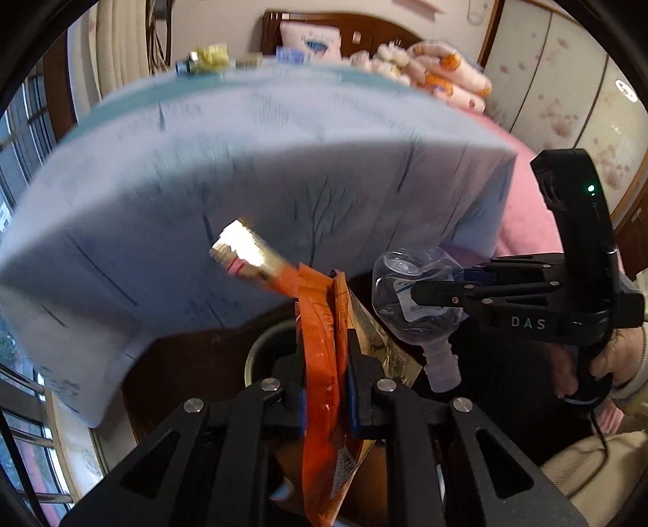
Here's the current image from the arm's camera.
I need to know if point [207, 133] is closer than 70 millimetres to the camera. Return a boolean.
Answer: false
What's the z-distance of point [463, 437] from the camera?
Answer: Approximately 48 millimetres.
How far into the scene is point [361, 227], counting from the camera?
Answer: It's 224 millimetres away.
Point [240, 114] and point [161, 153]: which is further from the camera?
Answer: It would be point [240, 114].
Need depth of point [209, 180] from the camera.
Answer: Approximately 116 millimetres.
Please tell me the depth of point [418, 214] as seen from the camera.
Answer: Approximately 259 millimetres.
